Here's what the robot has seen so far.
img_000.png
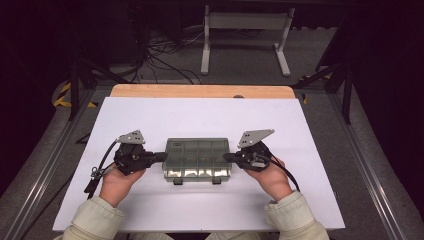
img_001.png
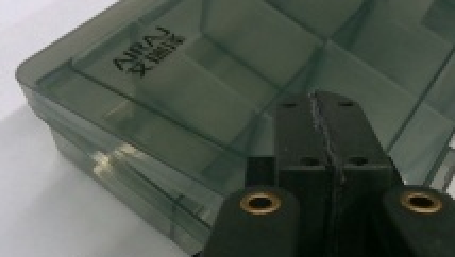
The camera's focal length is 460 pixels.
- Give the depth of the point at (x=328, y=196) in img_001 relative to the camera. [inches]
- 3.4 inches
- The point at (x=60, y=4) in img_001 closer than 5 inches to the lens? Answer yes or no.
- no
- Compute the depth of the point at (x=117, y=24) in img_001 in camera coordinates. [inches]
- 7.5 inches
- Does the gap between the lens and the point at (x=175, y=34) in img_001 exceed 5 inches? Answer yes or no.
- yes
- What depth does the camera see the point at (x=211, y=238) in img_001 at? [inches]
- 2.7 inches
